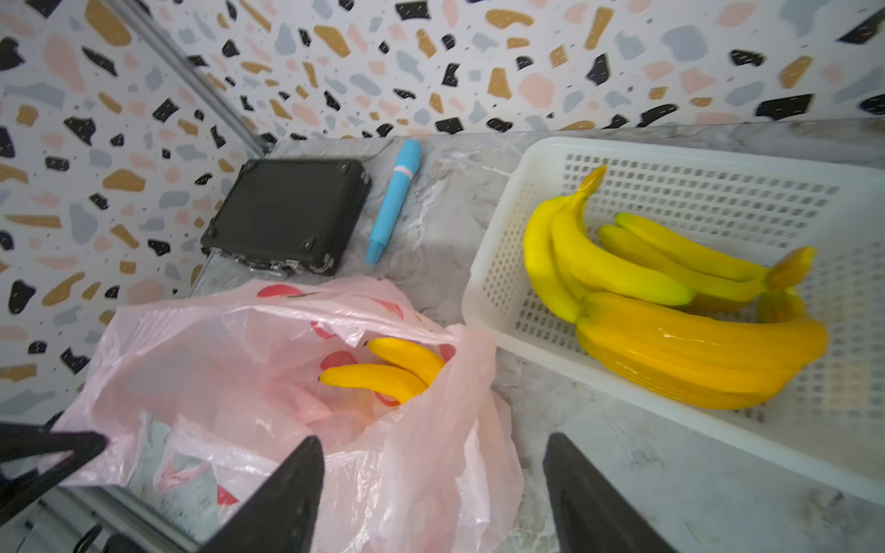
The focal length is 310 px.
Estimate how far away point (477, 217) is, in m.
0.510
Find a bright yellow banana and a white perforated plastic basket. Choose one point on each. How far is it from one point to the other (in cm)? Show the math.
Bright yellow banana: pixel (597, 267), depth: about 32.1 cm
White perforated plastic basket: pixel (757, 206), depth: about 33.2 cm
Difference across the image: about 18.9 cm
Depth difference = 33.2 - 32.1 = 1.1 cm
Total distance = sqrt(difference across the image^2 + depth difference^2) = sqrt(18.9^2 + 1.1^2) = 18.9 cm
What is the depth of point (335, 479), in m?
0.311
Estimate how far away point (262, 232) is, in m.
0.558
